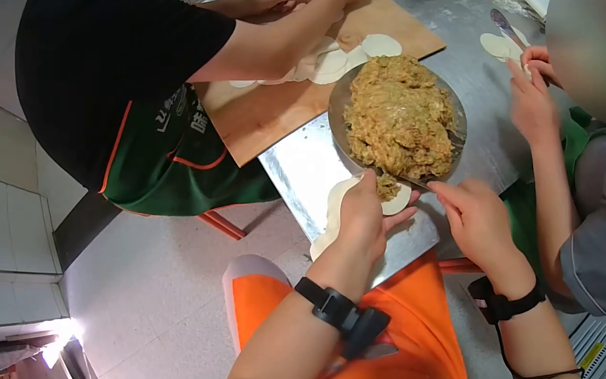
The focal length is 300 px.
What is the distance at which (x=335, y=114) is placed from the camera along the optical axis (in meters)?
0.45

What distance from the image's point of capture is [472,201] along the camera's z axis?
1.040 feet

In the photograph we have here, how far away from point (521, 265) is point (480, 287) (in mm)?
84

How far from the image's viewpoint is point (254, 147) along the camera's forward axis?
0.49 meters

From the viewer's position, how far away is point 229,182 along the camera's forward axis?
0.60 m

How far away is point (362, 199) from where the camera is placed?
0.35 meters

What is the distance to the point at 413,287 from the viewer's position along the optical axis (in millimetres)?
490

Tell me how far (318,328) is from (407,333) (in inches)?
9.30

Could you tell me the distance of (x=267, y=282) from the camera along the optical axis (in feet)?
2.07

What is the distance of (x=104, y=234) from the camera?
1.18 m

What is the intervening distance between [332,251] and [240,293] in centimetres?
34.9

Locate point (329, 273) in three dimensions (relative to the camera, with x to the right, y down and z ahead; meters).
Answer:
(0.029, 0.093, 0.317)

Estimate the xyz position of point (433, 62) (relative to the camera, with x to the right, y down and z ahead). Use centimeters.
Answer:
(24.5, -25.8, 50.1)

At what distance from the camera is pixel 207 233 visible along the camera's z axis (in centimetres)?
112.3

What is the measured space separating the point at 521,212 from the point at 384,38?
0.44 metres

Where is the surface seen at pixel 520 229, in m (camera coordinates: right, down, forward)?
(0.421, 0.067, 0.457)

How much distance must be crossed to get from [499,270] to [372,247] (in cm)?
16.0
